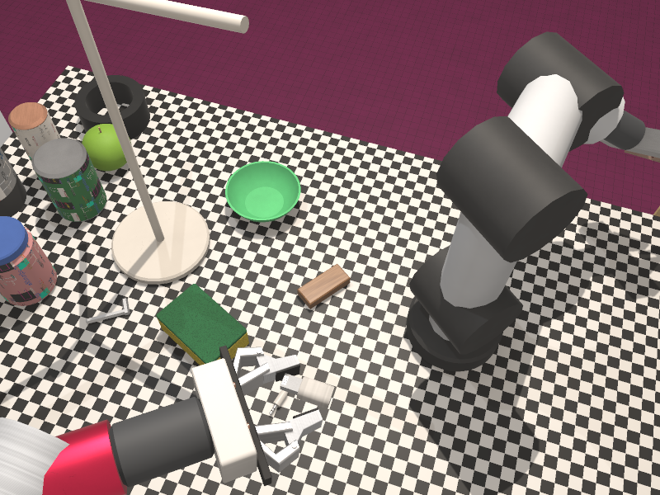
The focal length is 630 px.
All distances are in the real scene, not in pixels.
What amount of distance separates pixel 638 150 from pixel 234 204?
55.8 cm

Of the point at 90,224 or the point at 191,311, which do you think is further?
the point at 90,224

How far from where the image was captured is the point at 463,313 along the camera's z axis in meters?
0.742

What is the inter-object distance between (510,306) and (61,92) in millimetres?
839

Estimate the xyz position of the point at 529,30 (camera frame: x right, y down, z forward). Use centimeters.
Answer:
(72.1, -78.3, 229.5)

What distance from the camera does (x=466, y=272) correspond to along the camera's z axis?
27.01 inches

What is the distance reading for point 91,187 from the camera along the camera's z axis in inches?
36.10

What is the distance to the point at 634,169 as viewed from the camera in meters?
1.945

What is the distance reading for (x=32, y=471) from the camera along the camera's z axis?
0.417 m

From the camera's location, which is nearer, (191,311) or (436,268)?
(436,268)

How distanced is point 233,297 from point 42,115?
0.371 m

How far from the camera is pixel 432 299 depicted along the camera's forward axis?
0.771 metres

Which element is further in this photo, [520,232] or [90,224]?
[90,224]

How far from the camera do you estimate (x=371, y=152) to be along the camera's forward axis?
3.416 ft

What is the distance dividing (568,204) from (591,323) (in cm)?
36.6

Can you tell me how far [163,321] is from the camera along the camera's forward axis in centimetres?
82.1

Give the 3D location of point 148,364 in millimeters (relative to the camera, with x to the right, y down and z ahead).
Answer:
(-238, 153, 832)
